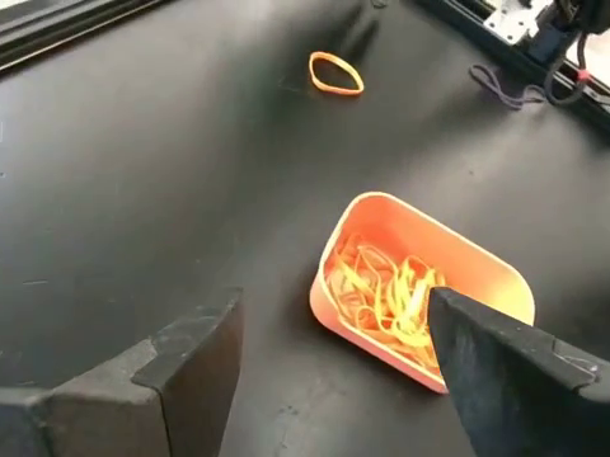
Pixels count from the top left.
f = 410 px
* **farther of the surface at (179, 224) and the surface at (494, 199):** The surface at (494, 199).
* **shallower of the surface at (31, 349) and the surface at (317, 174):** The surface at (31, 349).
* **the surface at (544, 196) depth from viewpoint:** 0.450 metres.
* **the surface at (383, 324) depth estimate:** 0.295 metres.
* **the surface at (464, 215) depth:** 0.404 metres.
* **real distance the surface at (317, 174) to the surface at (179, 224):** 0.132 metres.
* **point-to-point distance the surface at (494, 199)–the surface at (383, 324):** 0.215 metres.
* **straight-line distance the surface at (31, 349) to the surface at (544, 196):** 0.488 metres.
